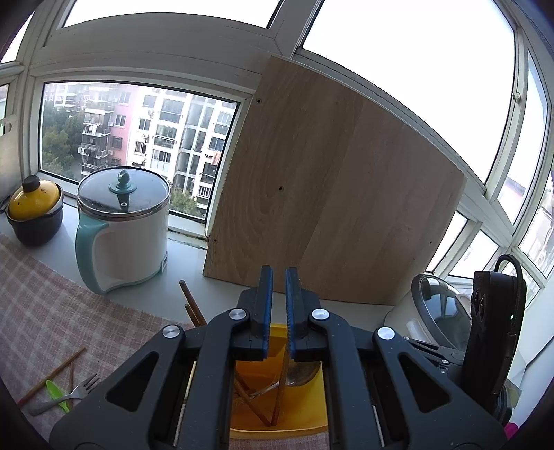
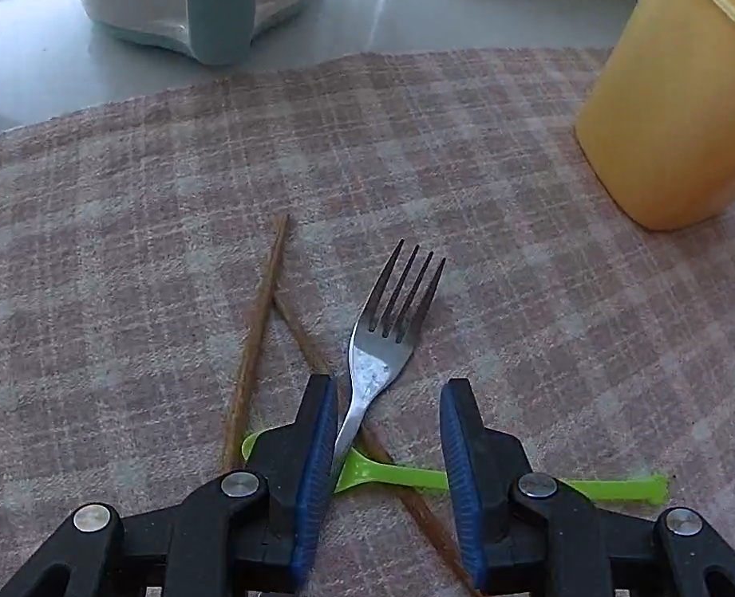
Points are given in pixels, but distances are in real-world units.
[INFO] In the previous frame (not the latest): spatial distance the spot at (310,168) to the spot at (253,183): 9.4 cm
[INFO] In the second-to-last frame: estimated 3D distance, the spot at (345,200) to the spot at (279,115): 18.5 cm
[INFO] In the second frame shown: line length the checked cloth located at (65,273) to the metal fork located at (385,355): 13.8 cm
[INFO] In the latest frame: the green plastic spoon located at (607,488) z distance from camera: 17.3 cm
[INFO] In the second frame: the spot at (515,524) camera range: 7.5 cm
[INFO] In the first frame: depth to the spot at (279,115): 30.2 cm
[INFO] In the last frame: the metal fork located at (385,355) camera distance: 18.8 cm
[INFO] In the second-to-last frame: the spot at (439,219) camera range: 42.0 cm
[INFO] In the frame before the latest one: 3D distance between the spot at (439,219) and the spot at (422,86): 34.8 cm
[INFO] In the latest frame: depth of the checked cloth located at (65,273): 18.0 cm
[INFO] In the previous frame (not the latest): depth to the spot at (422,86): 37.6 cm
